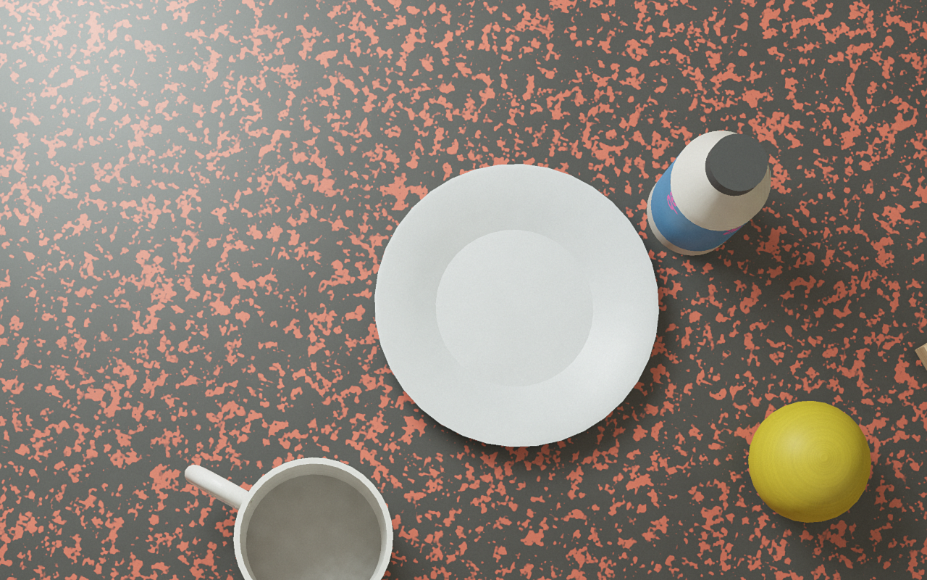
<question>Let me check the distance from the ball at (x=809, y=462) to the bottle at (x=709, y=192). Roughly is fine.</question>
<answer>Somewhere around 0.16m.</answer>
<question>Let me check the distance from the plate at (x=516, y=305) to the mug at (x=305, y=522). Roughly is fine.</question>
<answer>Somewhere around 0.17m.</answer>
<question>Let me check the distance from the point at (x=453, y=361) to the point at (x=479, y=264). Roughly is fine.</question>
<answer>Somewhere around 0.06m.</answer>
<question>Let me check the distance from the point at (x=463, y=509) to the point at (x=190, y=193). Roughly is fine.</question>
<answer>Somewhere around 0.24m.</answer>
